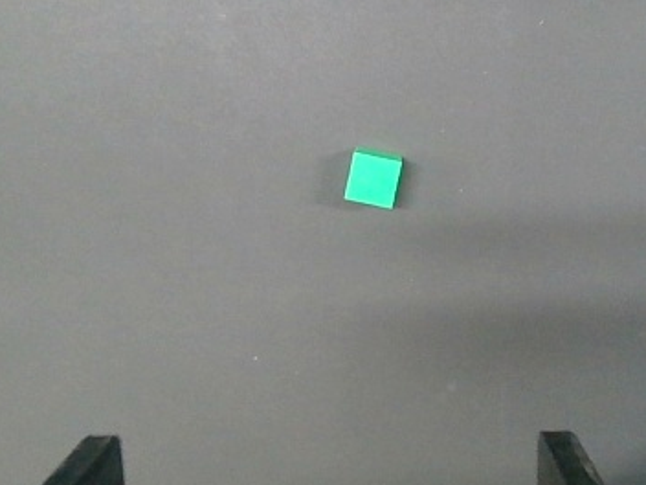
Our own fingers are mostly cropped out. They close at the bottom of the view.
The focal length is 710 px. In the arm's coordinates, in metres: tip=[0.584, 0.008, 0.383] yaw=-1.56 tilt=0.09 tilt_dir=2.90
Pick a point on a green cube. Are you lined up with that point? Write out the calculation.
Green cube: at (375, 175)
Where the gripper would land: (375, 206)
Error right in the image ≈ 0.000 m
Error up in the image ≈ 0.026 m
Image right, in the arm's axes = (cos(yaw), sin(yaw)) = (cos(-1.56), sin(-1.56)) = (0.011, -1.000)
Image up, in the arm's axes = (-sin(yaw), cos(yaw)) = (1.000, 0.011)
Move = error right × image right + error up × image up = 0.000 × (0.011, -1.000) + 0.026 × (1.000, 0.011) = (0.026, 0.000) m
Goal = tip + move = (0.584, 0.008) + (0.026, 0.000) = (0.610, 0.008) m
Distance to move = √(0.026² + 0.000²) = 0.026 m
Lined up (within 0.02 m)? 0.026 ≥ 0.02, so no
